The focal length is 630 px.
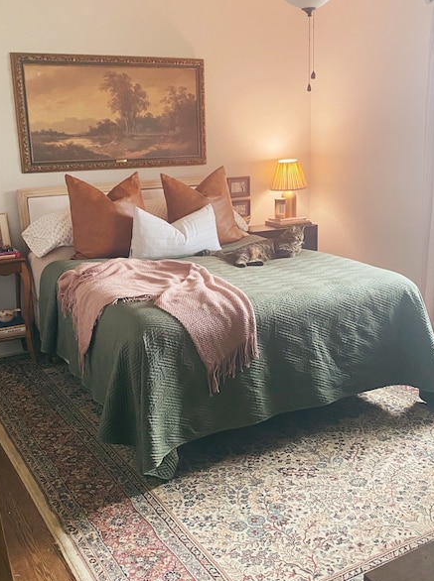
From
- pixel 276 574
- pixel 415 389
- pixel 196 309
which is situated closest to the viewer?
pixel 276 574

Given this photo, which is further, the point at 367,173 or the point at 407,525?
the point at 367,173

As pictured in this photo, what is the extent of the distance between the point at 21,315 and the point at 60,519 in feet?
6.83

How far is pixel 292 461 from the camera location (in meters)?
2.84

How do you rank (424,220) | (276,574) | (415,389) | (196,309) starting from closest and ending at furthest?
(276,574), (196,309), (415,389), (424,220)

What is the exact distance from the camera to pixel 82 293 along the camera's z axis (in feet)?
10.7

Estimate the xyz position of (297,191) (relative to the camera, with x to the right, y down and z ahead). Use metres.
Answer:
(0.70, -0.86, 5.43)

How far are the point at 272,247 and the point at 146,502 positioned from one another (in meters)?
1.87

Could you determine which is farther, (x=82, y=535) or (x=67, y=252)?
(x=67, y=252)

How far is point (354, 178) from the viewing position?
4976 millimetres

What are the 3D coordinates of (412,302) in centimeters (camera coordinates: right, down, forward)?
(101, 6, 321)

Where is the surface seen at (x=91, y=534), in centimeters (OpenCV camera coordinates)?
(-47, 92, 239)

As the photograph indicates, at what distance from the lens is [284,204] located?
5.12 metres

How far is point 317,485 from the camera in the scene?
2649 millimetres

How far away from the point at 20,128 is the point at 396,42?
269cm

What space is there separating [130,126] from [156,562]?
10.6ft

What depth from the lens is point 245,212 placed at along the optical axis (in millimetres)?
5167

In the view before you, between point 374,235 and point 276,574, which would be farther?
point 374,235

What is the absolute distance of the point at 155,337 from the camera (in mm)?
2652

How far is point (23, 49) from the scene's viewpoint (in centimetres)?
414

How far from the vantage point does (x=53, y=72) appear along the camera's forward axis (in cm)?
425

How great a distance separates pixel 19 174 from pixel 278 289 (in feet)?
7.12

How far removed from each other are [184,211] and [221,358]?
70.6 inches
